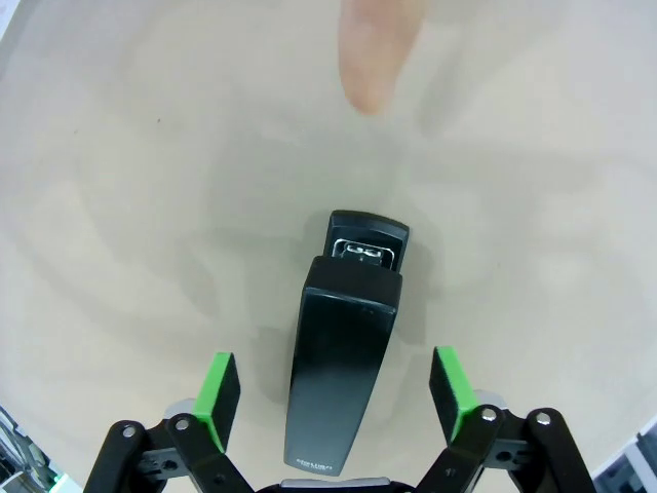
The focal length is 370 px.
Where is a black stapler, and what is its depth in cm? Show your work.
Location: (352, 288)
Edges: (296, 329), (383, 355)
Span in the image = sqrt((383 - 296)^2 + (355 - 329)^2) = 91 px
Actual span ≈ 2.7 cm
Depth = focal length * actual span / span in the image = 370 * 2.7 / 91 = 11.0 cm
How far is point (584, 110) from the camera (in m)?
0.121
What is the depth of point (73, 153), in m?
0.165
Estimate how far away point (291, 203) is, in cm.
15.4
